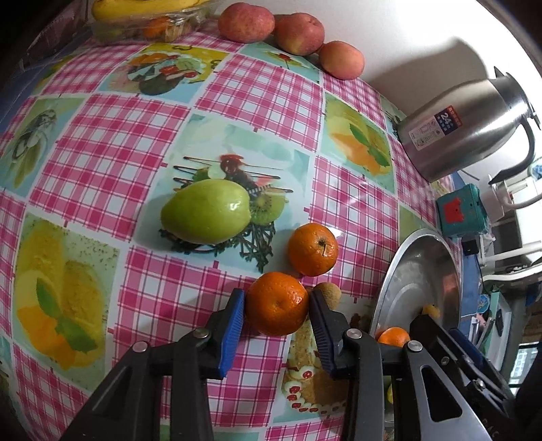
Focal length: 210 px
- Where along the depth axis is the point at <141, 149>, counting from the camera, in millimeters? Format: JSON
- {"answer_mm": 127}
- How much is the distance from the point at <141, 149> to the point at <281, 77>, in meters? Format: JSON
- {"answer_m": 0.182}
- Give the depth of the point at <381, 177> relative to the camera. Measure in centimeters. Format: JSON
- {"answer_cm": 22.2}
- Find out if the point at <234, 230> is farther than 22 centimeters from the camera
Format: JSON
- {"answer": false}
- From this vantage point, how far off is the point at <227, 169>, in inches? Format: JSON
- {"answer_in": 6.0}
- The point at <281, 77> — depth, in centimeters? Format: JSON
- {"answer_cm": 19.6}
